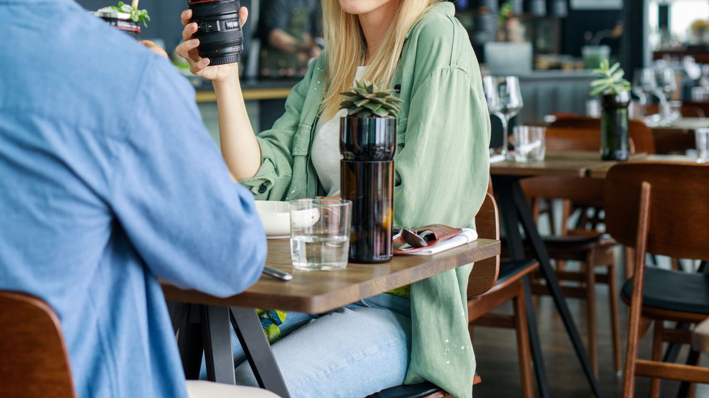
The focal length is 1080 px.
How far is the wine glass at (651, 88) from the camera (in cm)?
595.3
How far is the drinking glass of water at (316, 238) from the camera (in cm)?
155.3
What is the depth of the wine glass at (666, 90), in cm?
570.7
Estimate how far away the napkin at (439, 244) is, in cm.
169.5
